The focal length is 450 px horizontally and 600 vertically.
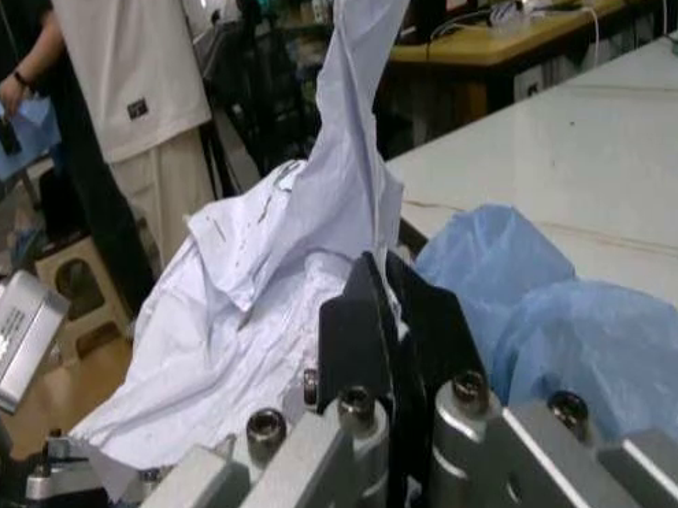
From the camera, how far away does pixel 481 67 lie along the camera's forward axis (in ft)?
4.44

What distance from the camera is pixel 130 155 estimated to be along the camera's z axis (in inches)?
44.57

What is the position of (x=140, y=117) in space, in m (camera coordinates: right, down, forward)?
(-0.495, -0.256, 1.107)

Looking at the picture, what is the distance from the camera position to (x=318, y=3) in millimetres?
3277

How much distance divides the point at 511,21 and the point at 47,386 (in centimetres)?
224.6

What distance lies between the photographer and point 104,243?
2050mm

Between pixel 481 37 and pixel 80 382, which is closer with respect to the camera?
pixel 481 37

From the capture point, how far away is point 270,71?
3.42 metres

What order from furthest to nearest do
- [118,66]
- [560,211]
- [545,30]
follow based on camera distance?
[545,30], [118,66], [560,211]

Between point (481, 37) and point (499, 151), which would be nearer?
point (499, 151)

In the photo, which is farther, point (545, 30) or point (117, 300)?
point (117, 300)

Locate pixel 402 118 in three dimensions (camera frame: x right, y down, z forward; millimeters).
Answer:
(324, -520, 2302)

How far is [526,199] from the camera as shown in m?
0.53

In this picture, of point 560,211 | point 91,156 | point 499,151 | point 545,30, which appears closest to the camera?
point 560,211

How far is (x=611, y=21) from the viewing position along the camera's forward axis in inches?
56.39

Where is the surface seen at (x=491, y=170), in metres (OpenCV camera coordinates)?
(0.210, -0.086, 0.619)

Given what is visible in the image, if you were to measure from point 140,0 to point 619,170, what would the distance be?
3.390 feet

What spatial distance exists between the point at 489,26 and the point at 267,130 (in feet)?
6.82

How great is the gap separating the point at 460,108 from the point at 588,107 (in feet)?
3.94

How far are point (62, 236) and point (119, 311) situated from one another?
459 mm

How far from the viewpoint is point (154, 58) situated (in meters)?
1.09

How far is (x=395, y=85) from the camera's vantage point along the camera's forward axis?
88.66 inches

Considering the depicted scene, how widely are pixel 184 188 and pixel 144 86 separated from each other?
0.701 feet
